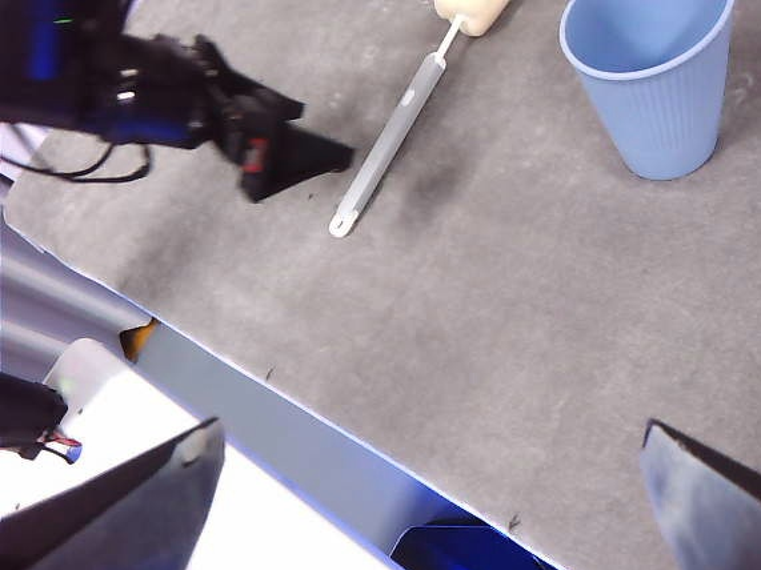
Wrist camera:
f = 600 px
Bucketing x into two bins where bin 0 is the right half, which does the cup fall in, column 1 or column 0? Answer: Column 0
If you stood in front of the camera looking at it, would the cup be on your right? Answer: No
